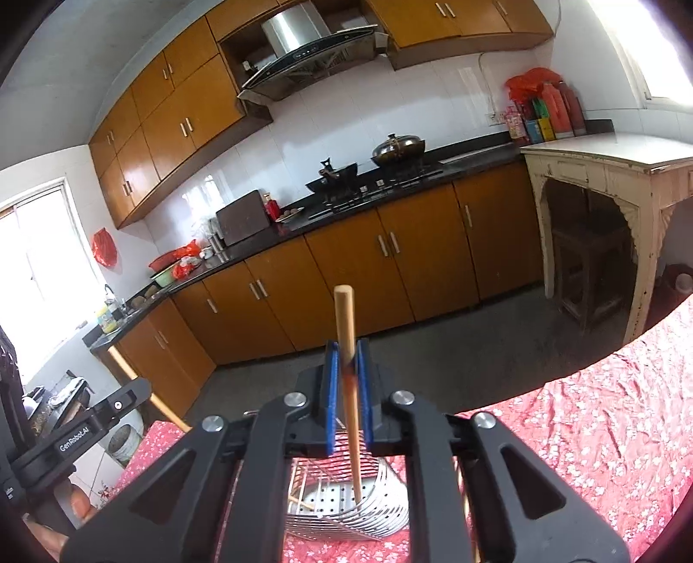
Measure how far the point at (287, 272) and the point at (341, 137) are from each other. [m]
About 0.94 meters
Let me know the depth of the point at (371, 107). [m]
About 1.42 meters
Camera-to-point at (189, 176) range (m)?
About 1.74 meters
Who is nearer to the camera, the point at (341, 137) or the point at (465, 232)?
The point at (465, 232)
